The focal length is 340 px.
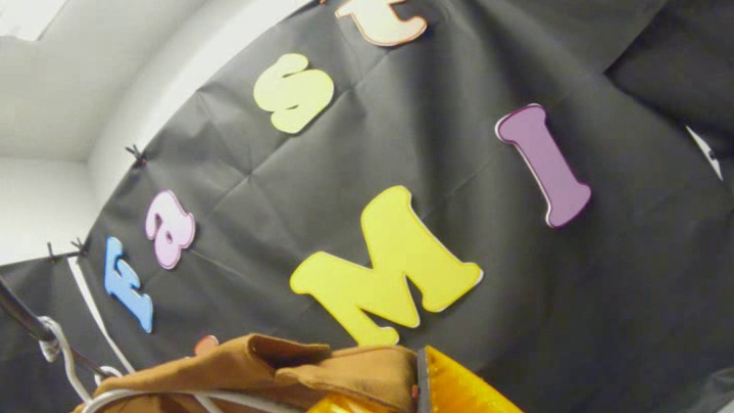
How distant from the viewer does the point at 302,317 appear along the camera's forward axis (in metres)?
0.691

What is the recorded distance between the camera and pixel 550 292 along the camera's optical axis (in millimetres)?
566

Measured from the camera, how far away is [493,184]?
0.621 meters

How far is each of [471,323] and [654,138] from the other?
0.621 metres

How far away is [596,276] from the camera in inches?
21.37

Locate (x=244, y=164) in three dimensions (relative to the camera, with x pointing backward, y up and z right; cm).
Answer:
(-81.8, 12.8, -32.7)

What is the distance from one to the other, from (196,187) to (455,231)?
0.702 metres

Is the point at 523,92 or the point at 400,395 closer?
the point at 400,395

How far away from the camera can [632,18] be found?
0.347 meters

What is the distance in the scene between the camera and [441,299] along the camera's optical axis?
24.40 inches

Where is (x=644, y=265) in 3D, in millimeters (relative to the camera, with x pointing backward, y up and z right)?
(-505, -139, 594)

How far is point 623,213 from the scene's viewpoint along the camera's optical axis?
0.539 metres

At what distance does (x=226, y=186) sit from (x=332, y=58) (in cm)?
47.7

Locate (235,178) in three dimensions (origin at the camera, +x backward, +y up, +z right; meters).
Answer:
(-0.817, 0.086, -0.352)

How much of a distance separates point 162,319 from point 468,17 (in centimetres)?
129.3

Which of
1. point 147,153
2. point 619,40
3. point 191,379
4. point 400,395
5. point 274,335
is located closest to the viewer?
point 400,395

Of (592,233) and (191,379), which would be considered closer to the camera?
(191,379)

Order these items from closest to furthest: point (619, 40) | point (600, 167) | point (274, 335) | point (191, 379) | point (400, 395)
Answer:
point (400, 395) → point (191, 379) → point (619, 40) → point (600, 167) → point (274, 335)

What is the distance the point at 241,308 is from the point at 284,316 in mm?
121

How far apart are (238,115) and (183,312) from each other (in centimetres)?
64.6

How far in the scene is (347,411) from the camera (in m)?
0.082

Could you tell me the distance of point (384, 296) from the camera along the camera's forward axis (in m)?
0.651

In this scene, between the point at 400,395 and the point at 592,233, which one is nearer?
the point at 400,395
